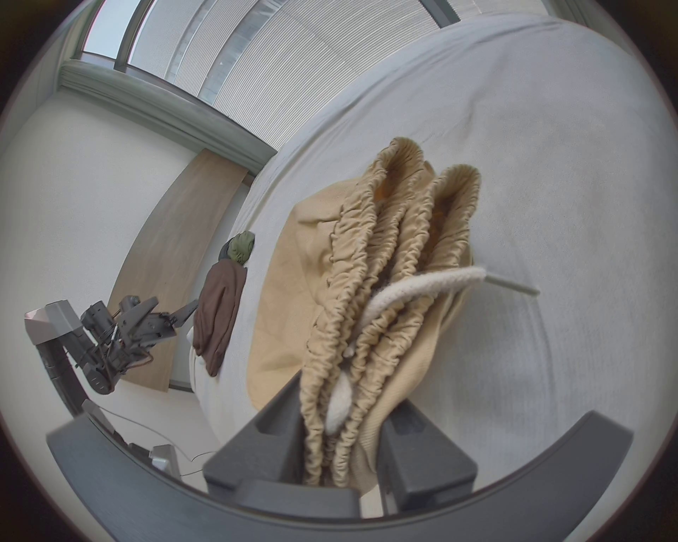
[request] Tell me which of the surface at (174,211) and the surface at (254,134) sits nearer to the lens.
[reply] the surface at (174,211)
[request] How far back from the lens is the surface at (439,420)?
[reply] 80mm.
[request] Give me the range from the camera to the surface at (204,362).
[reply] The depth is 458mm.
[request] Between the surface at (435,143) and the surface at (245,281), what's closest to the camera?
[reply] The closer one is the surface at (435,143).
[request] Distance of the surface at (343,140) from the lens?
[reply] Somewhere near 326mm.
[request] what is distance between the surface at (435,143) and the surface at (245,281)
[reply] It's about 465mm.
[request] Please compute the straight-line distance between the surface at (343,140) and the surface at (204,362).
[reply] 711mm
